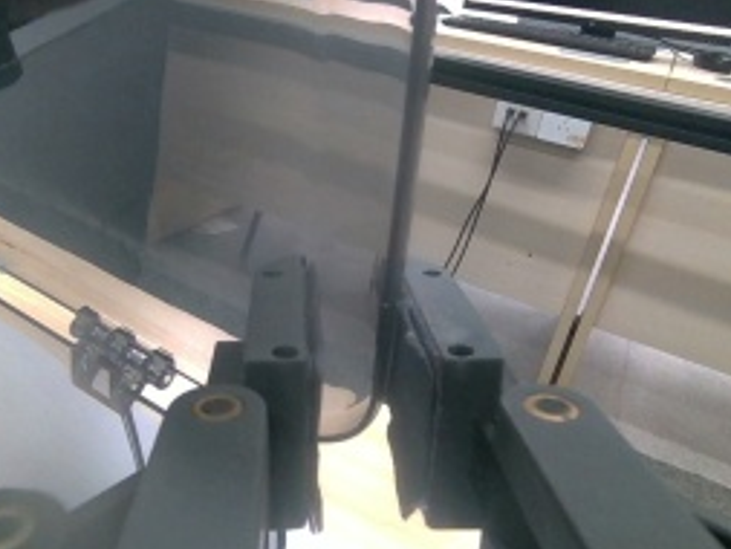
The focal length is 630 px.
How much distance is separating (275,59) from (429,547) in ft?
0.699

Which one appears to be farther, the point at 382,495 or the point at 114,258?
the point at 382,495

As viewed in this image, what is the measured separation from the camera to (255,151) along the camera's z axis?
0.098 metres

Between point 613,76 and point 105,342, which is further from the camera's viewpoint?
point 613,76

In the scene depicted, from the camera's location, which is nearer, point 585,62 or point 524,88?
point 524,88

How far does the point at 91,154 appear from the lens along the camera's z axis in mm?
134

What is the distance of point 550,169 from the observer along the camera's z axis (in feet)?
4.023

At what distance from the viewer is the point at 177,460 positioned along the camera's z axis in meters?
0.060

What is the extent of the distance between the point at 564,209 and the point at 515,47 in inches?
12.49

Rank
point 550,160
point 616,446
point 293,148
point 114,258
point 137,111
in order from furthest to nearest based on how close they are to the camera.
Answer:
point 550,160 → point 114,258 → point 137,111 → point 293,148 → point 616,446

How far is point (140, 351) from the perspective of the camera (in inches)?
5.14

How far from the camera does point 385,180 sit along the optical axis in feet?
0.287

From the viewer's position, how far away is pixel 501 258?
134.2cm

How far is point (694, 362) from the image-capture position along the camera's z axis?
4.159 feet

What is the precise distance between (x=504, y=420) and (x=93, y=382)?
9.6cm

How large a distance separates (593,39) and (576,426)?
4.907 feet

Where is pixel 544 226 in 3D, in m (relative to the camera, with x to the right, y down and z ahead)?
(0.347, -0.094, 1.280)

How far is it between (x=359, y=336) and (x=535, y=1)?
1.562m

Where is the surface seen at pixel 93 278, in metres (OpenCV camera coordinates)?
(-0.066, 0.001, 0.146)

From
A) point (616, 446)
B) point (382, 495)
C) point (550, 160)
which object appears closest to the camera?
point (616, 446)

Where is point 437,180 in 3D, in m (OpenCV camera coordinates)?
(0.146, -0.196, 1.335)

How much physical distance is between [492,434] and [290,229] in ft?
0.143

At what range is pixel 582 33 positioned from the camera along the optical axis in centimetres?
145.0
